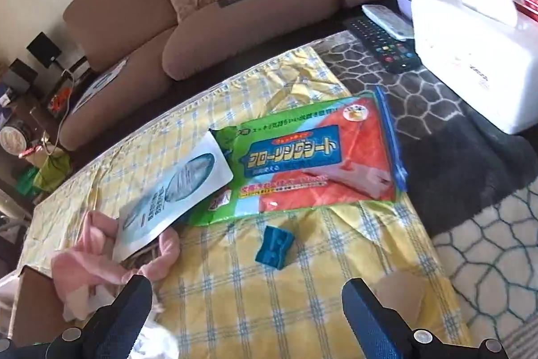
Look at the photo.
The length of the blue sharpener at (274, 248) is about 3.3 centimeters.
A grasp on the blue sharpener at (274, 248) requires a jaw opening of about 2.3 centimeters.
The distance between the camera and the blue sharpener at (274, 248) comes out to 21.9 centimeters.
